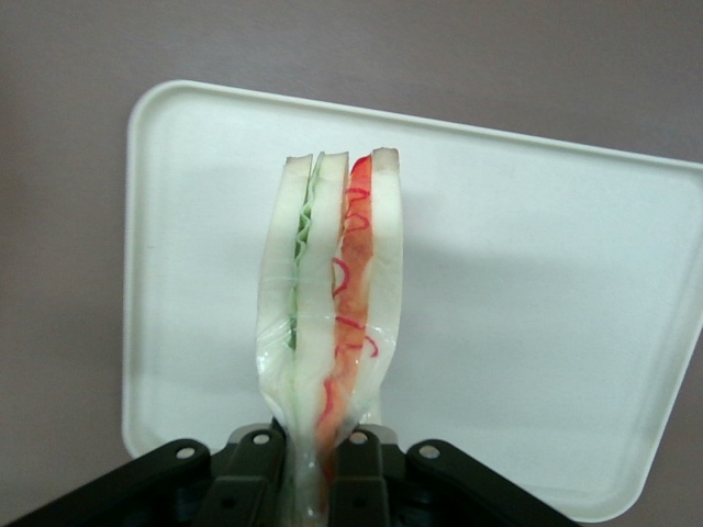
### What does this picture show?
A black gripper holds a plastic-wrapped sandwich with green and orange-red fillings above a white tray on a brownish-grey surface.

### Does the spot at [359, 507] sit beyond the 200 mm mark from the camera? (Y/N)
N

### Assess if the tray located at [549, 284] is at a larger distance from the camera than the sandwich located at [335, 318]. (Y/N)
Y

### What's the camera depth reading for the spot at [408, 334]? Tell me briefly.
The camera is 294 mm from the spot at [408, 334].

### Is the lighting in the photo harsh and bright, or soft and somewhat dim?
Soft and somewhat dim

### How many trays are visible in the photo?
One

